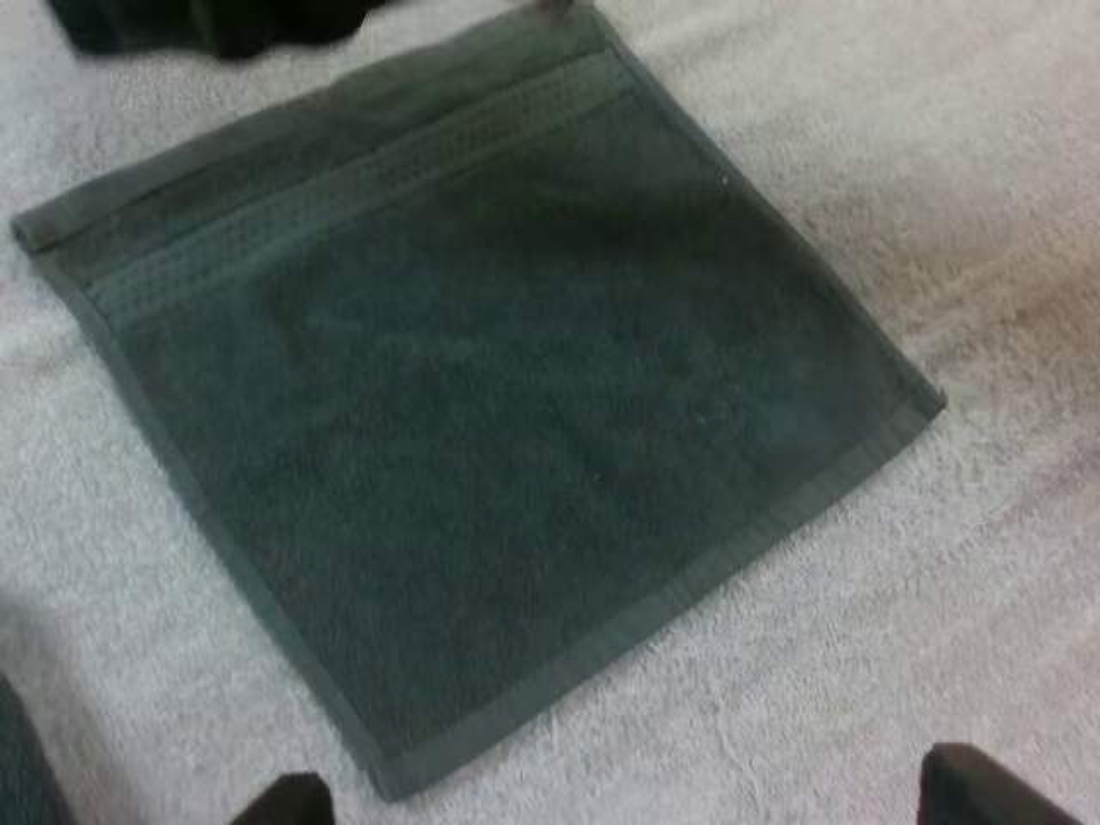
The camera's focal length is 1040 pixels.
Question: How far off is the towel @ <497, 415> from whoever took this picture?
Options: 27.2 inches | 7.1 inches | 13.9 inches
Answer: 13.9 inches

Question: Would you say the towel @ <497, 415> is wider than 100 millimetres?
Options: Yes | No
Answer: Yes

